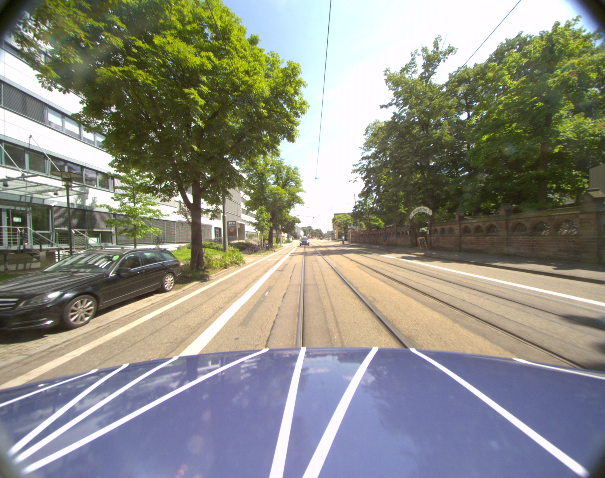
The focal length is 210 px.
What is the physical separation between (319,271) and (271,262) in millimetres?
5939

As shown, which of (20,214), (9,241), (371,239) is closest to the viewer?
(9,241)

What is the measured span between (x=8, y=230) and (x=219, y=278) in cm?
1200

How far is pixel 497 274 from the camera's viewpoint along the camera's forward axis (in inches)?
328

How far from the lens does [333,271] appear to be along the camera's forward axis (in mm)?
9916

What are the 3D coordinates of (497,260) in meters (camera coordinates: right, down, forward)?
(9.97, 0.99, 10.92)

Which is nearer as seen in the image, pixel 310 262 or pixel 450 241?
pixel 310 262

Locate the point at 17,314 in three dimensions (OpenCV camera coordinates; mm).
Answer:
(-4746, 1218, 3518)

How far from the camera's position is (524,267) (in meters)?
9.03

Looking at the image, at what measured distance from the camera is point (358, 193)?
44655 mm

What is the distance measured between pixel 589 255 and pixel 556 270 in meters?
1.45

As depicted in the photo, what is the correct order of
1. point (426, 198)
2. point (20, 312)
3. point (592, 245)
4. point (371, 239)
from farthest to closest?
point (371, 239), point (426, 198), point (592, 245), point (20, 312)

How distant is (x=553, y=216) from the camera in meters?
9.20

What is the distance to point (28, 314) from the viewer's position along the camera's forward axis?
3.62m

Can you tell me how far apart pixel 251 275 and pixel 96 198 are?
49.2 ft

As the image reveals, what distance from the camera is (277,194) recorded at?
89.3ft

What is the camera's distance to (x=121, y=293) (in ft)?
16.9

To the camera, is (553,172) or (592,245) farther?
(553,172)

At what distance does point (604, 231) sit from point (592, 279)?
9.00 feet

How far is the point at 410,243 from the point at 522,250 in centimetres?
1127

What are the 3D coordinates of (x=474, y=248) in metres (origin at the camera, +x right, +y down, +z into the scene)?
(11.05, 0.47, 13.70)

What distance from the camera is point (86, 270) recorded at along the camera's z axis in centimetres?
575
